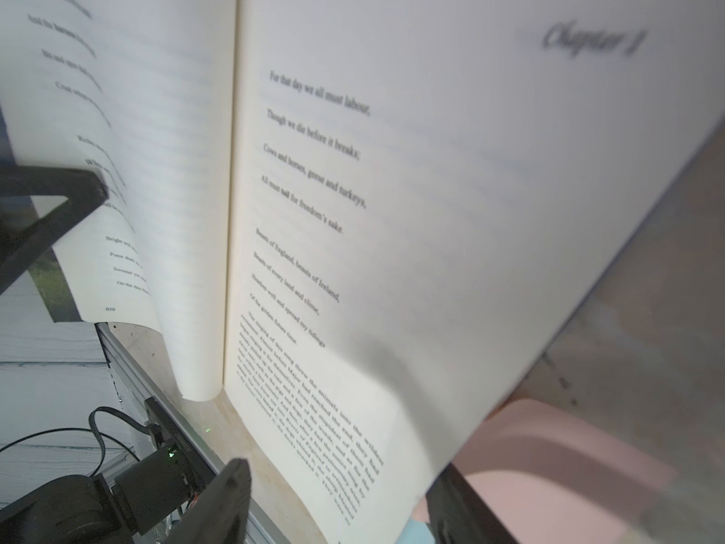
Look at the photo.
Input: Relative to the gripper, is the pink sticky note seen at (565, 462) on the left?
Output: no
